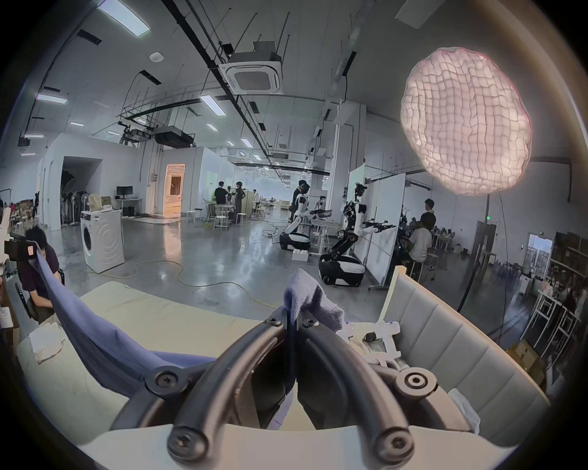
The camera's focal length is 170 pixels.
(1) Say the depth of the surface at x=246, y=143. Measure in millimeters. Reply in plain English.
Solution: Looking through the camera, the surface at x=246, y=143 is about 6373 millimeters away.
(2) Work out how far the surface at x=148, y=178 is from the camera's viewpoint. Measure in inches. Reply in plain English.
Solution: Measured from the camera, the surface at x=148, y=178 is 198.5 inches away.
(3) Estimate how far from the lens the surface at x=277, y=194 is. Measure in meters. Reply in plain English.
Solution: Relative to the camera, the surface at x=277, y=194 sits at a depth of 6.855 meters.
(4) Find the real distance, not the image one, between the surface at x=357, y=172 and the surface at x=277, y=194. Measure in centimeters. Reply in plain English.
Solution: The straight-line distance between the surface at x=357, y=172 and the surface at x=277, y=194 is 386.1 centimeters.
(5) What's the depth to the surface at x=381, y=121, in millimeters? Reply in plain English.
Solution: Along the camera's viewing axis, the surface at x=381, y=121 is 5200 millimeters out.
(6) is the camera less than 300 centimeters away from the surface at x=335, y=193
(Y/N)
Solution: N
